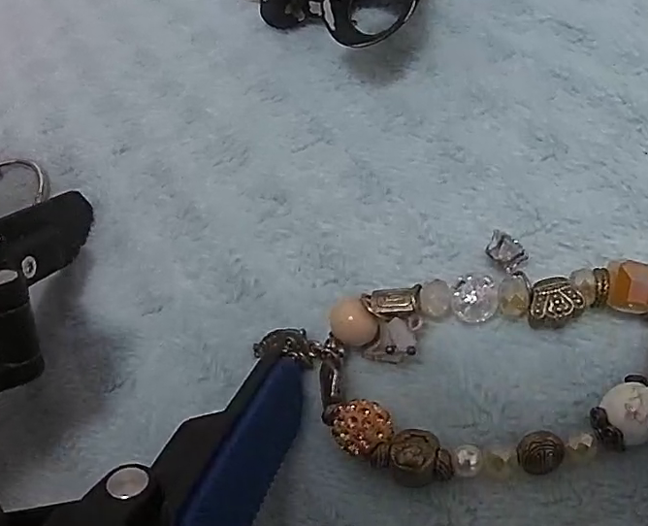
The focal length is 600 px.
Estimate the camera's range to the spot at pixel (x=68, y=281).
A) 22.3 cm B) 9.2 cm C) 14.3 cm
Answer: C)
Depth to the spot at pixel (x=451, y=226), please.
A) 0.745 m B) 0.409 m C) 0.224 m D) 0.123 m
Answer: D)
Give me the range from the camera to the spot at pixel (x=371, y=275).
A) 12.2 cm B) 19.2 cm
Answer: A)
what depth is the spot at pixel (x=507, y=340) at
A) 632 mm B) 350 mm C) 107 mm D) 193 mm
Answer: C)
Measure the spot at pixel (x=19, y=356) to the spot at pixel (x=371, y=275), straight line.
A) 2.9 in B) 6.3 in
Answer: A)
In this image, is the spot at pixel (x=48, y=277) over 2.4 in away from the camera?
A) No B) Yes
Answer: B)
